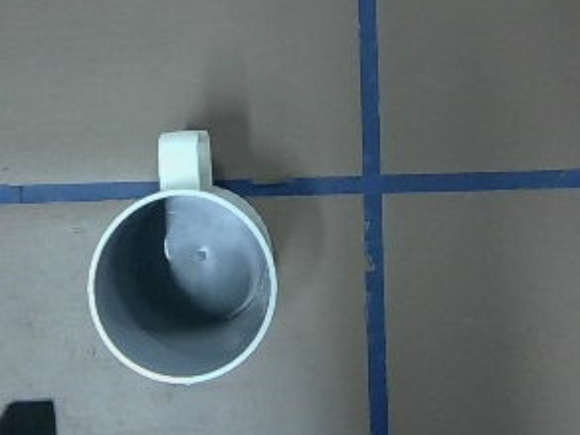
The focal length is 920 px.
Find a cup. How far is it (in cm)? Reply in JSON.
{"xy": [181, 287], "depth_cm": 49.4}
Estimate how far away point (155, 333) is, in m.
0.453
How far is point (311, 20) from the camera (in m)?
0.499
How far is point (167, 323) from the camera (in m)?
0.476
